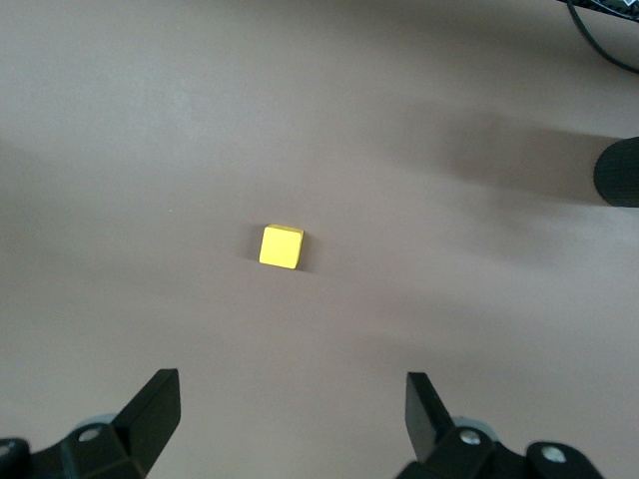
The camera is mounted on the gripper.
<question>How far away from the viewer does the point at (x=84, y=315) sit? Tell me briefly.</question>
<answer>About 58.9 centimetres from the camera.</answer>
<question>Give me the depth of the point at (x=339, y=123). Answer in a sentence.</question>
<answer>It's about 54.7 centimetres away.</answer>
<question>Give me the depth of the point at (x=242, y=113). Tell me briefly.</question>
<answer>54.8 centimetres from the camera.</answer>
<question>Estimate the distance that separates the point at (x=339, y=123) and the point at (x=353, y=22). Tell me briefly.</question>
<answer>About 13.8 centimetres, straight-line.</answer>
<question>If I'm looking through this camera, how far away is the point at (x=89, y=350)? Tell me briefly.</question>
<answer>About 59.5 centimetres from the camera.</answer>
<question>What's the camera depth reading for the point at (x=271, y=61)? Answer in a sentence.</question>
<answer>I'd estimate 54.0 centimetres.</answer>
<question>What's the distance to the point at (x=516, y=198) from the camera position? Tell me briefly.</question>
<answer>Roughly 55.4 centimetres.</answer>
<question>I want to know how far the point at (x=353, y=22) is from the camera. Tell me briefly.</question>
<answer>Roughly 53.1 centimetres.</answer>
